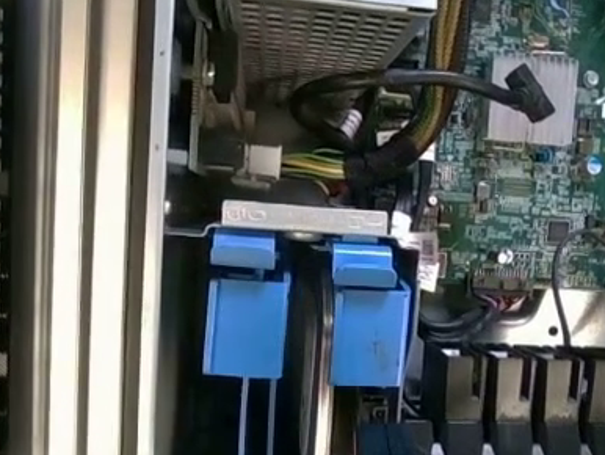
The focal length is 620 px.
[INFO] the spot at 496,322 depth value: 32 centimetres.
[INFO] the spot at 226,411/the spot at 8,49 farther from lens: The spot at 8,49.
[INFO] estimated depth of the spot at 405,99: 30 centimetres.
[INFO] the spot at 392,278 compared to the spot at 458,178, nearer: The spot at 392,278.
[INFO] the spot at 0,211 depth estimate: 29 centimetres.
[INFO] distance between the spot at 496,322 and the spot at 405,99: 12 centimetres.
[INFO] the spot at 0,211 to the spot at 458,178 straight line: 22 centimetres.
